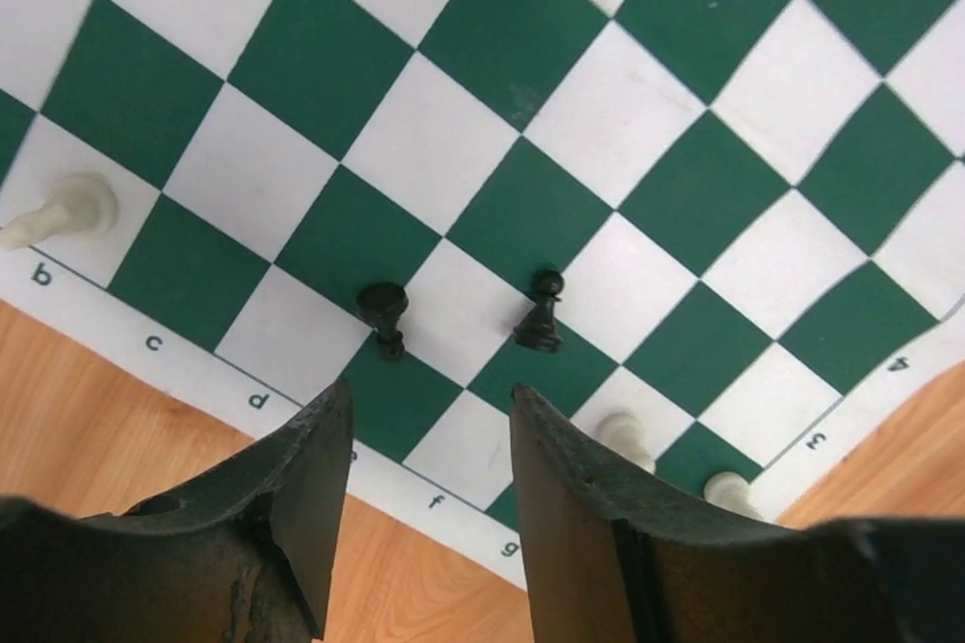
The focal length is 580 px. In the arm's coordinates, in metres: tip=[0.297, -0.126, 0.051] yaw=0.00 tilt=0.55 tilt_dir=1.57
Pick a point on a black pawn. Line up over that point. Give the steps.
Black pawn: at (381, 300)
Spot straight below the gripper: (430, 339)
Error right in the picture ≈ -0.014 m
Error up in the picture ≈ 0.016 m
Picture right, in the arm's axes = (cos(yaw), sin(yaw)) = (cos(0.00), sin(0.00)) = (1.000, 0.000)
Picture up, in the arm's axes = (-sin(yaw), cos(yaw)) = (0.000, 1.000)
Move = error right × picture right + error up × picture up = -0.014 × (1.000, 0.000) + 0.016 × (0.000, 1.000) = (-0.014, 0.016) m
Target = tip + move = (0.297, -0.126) + (-0.014, 0.016) = (0.283, -0.110) m
Length of the move = √((-0.014)² + 0.016²) = 0.021 m
Lined up to begin with (within 0.02 m)? 0.021 ≥ 0.02, so no
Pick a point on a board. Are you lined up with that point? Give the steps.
Board: at (720, 154)
Spot straight below the gripper: (430, 339)
Error right in the picture ≈ 0.084 m
Error up in the picture ≈ 0.059 m
Picture right, in the arm's axes = (cos(yaw), sin(yaw)) = (cos(0.00), sin(0.00)) = (1.000, 0.000)
Picture up, in the arm's axes = (-sin(yaw), cos(yaw)) = (0.000, 1.000)
Move = error right × picture right + error up × picture up = 0.084 × (1.000, 0.000) + 0.059 × (0.000, 1.000) = (0.084, 0.059) m
Target = tip + move = (0.297, -0.126) + (0.084, 0.059) = (0.381, -0.067) m
Length of the move = √(0.084² + 0.059²) = 0.103 m
Lined up (within 0.02 m)? 0.103 ≥ 0.02, so no
